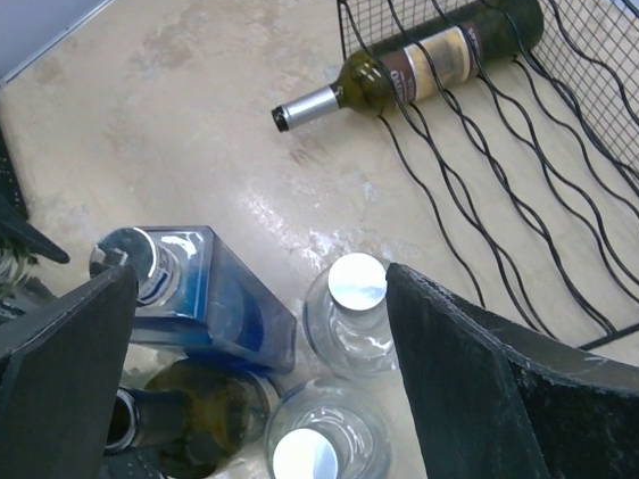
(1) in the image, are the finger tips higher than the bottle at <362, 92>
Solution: No.
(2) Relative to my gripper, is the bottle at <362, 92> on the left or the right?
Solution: Right.
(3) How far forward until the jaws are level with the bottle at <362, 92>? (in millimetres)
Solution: 364 millimetres.
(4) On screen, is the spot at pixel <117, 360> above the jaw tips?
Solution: No.
